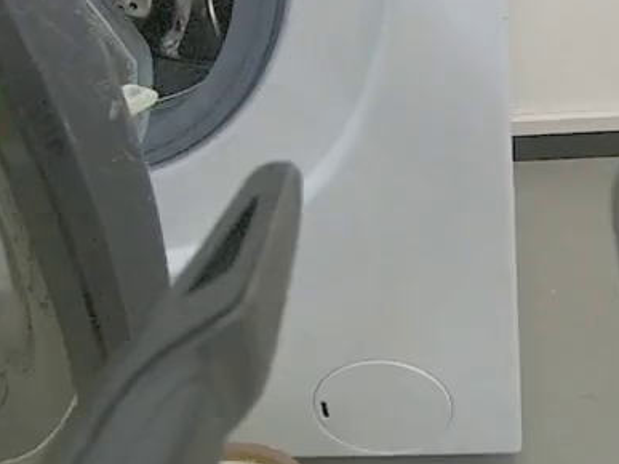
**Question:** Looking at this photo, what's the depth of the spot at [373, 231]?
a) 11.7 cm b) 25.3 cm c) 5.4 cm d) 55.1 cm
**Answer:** d

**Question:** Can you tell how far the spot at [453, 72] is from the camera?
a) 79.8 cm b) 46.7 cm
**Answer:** b

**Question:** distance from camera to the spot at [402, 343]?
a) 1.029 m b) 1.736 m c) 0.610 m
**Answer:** c

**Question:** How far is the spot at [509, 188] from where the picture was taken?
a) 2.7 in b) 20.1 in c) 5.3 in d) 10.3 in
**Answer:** b

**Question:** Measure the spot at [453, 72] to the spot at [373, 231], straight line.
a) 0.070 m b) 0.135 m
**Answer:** b

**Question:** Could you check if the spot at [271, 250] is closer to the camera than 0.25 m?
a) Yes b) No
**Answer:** a

